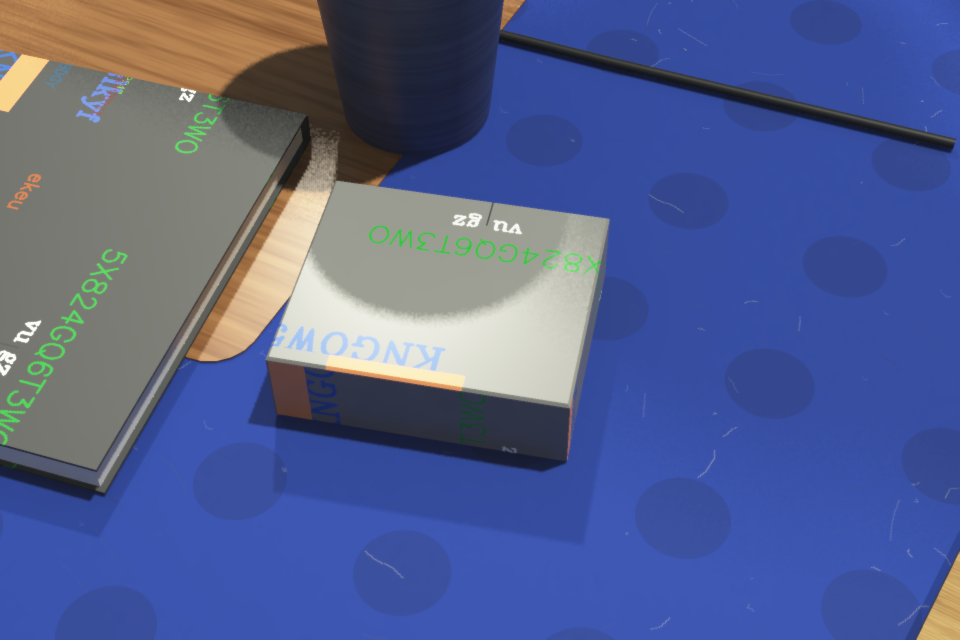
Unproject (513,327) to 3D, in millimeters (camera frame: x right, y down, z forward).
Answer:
(9, 2, 405)

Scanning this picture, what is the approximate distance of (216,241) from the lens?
0.446 metres

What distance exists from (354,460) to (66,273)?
4.26 inches

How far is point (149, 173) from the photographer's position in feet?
1.529

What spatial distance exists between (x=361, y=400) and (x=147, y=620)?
0.268 feet

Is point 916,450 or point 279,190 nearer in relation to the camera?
point 916,450

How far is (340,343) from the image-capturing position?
1.318ft

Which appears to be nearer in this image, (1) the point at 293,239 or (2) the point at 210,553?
(2) the point at 210,553

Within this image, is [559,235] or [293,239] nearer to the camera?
[559,235]

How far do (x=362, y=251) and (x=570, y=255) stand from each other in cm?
6.1

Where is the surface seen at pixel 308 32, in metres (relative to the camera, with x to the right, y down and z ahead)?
(-0.063, -0.105, 0.531)

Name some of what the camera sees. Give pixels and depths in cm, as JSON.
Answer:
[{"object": "box", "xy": [442, 319], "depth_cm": 40.7}]

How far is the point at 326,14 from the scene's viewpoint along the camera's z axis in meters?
0.454

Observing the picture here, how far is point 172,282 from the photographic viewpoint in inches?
17.14

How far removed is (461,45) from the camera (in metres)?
0.453

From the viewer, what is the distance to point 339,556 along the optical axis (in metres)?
0.388

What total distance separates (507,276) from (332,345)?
0.055 meters

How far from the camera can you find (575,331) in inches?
15.90
